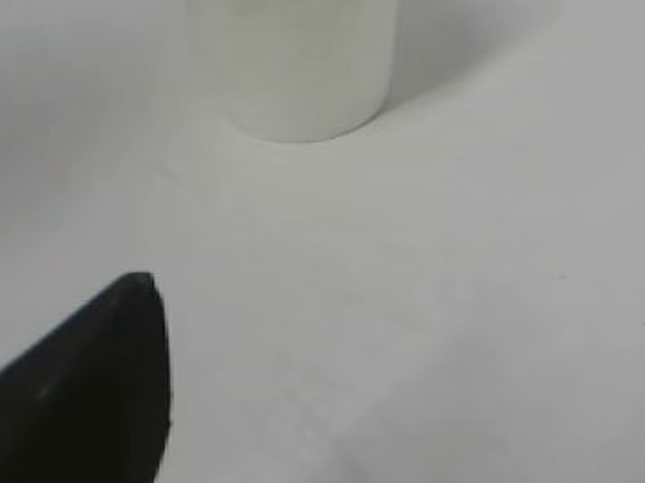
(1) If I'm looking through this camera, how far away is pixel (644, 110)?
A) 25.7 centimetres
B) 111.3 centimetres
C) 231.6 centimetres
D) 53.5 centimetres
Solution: A
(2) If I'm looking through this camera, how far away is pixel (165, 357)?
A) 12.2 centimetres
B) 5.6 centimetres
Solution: A
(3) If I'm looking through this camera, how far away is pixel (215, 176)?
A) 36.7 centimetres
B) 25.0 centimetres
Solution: B
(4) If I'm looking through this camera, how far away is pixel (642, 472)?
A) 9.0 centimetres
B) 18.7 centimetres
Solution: B
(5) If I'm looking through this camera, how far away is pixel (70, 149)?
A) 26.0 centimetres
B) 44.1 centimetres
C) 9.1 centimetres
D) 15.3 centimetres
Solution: A
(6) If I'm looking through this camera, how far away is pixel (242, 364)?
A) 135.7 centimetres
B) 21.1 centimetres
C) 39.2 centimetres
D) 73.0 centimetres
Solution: B
